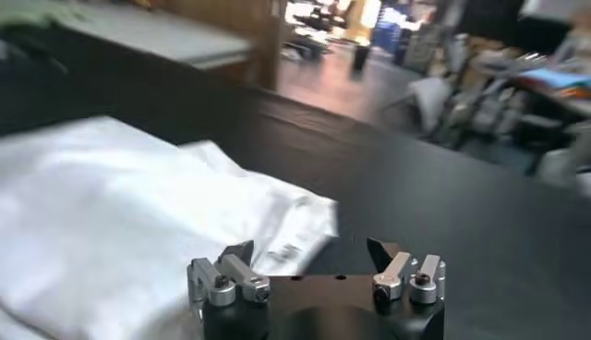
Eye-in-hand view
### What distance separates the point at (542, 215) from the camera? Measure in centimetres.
37.2 cm

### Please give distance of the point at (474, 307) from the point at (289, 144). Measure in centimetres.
31.9 cm

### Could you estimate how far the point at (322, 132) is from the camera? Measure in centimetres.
53.2 cm

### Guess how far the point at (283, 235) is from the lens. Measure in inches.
11.4 in

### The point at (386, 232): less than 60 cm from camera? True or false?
true

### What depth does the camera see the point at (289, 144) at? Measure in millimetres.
477 mm

